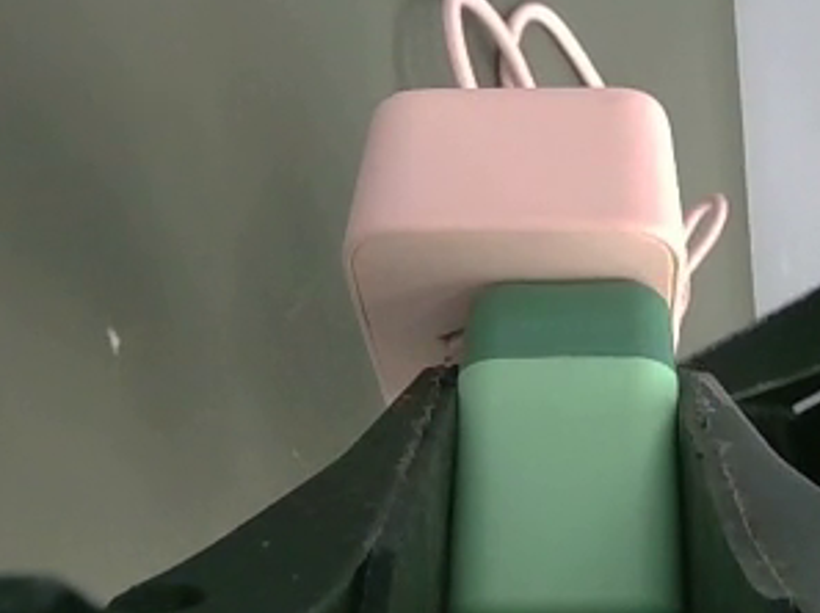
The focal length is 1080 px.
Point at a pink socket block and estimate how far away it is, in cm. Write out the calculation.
Location: (487, 186)
Opposite edges: (345, 260), (672, 165)
Apparent size = sqrt((672 - 345)**2 + (260 - 165)**2) = 341 px
True size ~ 4.6 cm
Distance = focal length * true size / apparent size = 1080 * 4.6 / 341 = 14.6 cm
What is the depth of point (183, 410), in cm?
30.2
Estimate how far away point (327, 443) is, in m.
0.35
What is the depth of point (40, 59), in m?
0.27
